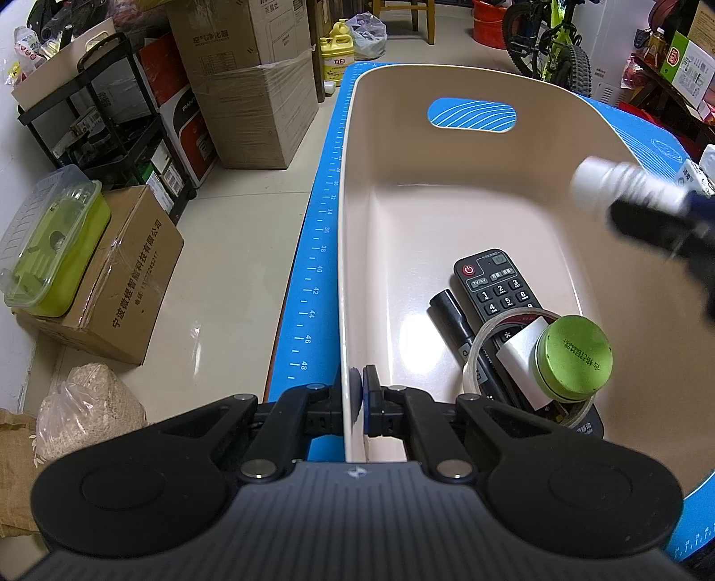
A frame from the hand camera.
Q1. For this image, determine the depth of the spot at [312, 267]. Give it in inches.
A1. 10.4 inches

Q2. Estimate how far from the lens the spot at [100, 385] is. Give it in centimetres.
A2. 54.1 centimetres

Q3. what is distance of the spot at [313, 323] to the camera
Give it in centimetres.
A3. 23.9 centimetres

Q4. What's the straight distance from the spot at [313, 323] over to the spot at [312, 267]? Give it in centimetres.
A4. 4.9 centimetres

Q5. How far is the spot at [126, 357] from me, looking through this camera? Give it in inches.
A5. 25.8 inches

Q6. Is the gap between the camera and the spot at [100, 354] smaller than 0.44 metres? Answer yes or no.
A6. no

